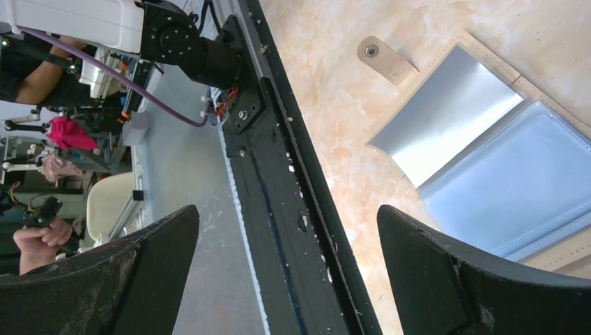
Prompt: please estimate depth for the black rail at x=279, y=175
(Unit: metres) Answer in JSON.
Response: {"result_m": 0.370}

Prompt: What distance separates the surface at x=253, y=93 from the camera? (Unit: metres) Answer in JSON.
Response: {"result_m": 0.412}

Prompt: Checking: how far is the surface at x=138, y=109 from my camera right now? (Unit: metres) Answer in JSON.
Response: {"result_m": 0.841}

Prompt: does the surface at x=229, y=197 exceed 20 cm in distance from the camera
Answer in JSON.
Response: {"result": true}

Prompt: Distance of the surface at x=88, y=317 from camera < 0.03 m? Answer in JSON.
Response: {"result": false}

